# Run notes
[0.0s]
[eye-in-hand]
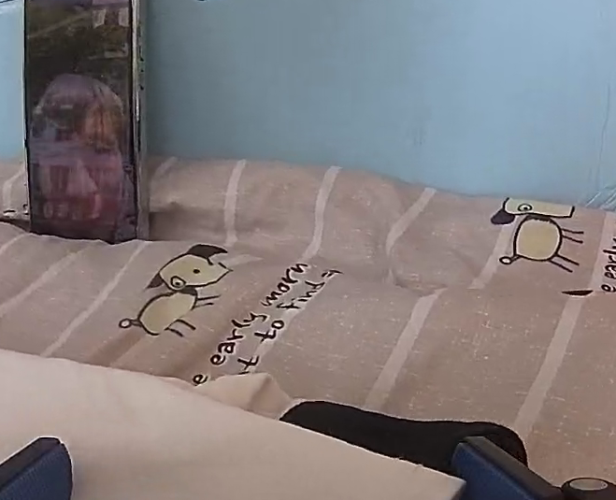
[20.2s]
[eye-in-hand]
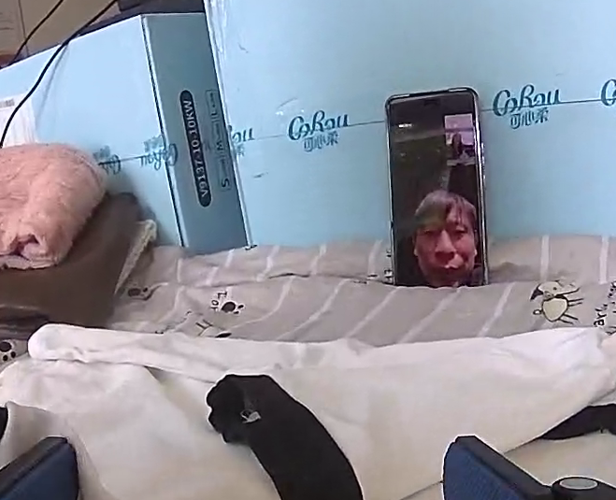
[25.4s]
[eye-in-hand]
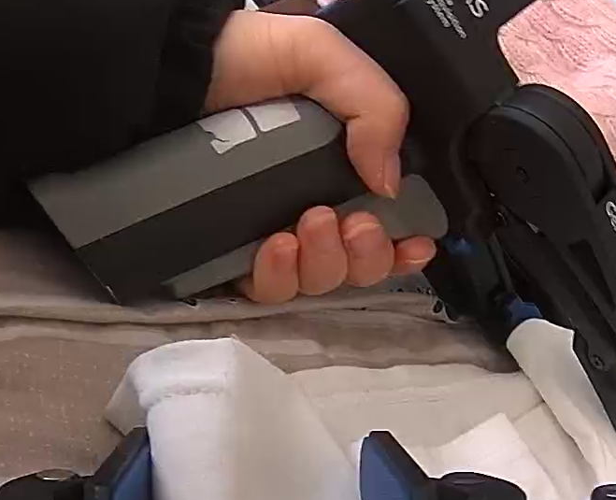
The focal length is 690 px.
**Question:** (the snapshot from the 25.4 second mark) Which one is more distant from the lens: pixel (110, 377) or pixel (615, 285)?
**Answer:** pixel (615, 285)

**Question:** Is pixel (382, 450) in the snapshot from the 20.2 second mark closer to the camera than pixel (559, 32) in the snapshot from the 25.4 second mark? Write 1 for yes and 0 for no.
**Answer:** 1

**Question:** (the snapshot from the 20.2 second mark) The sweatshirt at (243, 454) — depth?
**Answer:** 30.8 centimeters

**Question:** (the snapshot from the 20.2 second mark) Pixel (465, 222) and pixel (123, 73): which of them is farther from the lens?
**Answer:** pixel (123, 73)

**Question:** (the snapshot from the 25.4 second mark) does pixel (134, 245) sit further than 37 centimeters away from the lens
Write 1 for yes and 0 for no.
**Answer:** 0

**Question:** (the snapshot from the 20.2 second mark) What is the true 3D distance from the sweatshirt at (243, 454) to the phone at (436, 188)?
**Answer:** 28.9 centimeters

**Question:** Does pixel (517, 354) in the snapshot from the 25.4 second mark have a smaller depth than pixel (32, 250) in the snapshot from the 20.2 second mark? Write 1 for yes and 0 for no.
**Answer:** 1

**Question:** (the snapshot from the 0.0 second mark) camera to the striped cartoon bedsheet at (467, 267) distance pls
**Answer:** 29.8 centimeters

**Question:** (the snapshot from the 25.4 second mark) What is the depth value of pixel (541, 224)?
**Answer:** 22.1 centimeters

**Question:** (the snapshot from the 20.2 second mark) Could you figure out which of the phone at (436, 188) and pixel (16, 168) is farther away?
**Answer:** pixel (16, 168)

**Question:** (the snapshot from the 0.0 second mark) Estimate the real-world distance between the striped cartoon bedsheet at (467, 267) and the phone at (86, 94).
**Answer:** 20.5 centimeters

